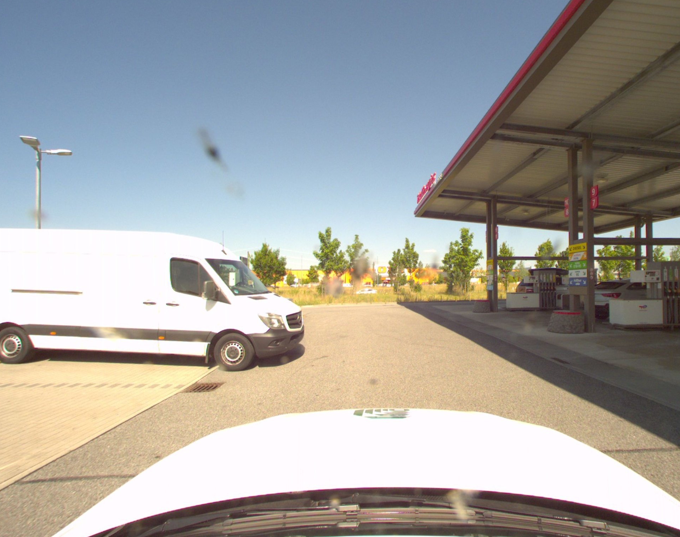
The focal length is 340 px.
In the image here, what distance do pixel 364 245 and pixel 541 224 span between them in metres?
16.5

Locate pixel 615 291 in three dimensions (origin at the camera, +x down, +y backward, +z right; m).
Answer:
(0.76, -10.72, 9.40)

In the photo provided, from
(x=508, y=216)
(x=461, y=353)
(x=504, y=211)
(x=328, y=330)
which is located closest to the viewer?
(x=461, y=353)

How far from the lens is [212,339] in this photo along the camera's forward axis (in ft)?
21.5

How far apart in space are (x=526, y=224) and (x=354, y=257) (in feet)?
53.4

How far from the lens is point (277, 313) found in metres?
6.69

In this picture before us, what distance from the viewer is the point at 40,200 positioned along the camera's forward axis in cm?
1040

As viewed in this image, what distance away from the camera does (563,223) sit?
21.4 m

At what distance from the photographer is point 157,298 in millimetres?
6822

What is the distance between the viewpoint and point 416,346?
803 centimetres

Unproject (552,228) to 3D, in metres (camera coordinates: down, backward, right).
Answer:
(-2.64, -21.40, 14.15)

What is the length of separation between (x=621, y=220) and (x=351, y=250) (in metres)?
22.0

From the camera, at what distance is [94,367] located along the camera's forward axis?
696cm

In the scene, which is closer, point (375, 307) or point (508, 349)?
point (508, 349)

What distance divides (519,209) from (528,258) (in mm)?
4574

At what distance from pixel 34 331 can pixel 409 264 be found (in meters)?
27.5

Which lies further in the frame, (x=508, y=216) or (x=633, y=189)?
(x=508, y=216)

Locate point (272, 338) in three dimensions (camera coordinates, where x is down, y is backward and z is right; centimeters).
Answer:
(128, -646, -119)

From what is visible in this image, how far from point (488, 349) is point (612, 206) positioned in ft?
46.9

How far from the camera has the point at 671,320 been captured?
902cm

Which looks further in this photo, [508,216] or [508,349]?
[508,216]

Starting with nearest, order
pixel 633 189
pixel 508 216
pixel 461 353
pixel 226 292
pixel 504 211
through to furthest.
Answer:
pixel 226 292 → pixel 461 353 → pixel 633 189 → pixel 504 211 → pixel 508 216

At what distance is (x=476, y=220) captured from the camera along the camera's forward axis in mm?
21777
